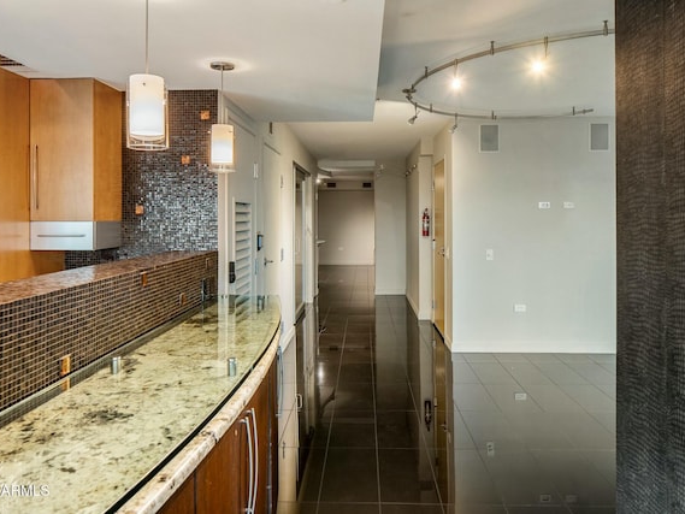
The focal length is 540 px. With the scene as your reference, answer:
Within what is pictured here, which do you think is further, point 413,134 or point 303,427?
point 413,134

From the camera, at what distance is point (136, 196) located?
390 centimetres

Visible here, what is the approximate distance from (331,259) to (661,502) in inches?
649

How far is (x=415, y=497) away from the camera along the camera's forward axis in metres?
2.93

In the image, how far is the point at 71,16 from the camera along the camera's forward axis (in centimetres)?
244

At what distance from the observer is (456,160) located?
6.16 m

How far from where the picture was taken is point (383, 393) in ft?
15.8

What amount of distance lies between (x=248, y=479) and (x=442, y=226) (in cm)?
560

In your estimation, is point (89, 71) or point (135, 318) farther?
point (89, 71)

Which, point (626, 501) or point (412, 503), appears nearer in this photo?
point (626, 501)

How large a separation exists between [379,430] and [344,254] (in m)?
14.2

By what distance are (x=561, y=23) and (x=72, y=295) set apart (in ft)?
9.80

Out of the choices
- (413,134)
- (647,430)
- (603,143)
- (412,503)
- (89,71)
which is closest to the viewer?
(647,430)

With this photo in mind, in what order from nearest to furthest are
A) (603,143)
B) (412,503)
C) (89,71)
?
(412,503)
(89,71)
(603,143)

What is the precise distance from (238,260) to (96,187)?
1.22 metres

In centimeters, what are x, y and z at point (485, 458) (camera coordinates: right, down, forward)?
(90, 127, 339)

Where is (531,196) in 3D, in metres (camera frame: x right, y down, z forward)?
(2.16, -0.69, 6.14)

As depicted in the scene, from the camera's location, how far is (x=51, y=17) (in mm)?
2457

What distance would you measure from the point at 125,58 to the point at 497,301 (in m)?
4.66

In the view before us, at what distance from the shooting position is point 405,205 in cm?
1094

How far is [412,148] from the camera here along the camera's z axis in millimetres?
9028

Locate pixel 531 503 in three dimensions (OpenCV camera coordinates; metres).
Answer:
(1.00, 1.30, 2.84)

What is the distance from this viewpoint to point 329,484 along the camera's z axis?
3103 millimetres
